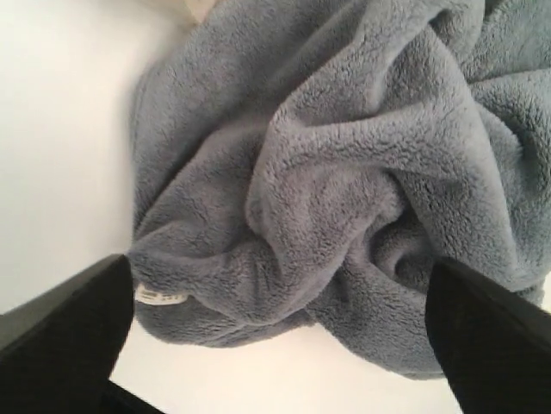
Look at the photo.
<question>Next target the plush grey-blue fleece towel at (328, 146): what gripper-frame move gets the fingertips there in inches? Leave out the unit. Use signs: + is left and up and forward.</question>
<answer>(-0.8, +1.2, +2.7)</answer>
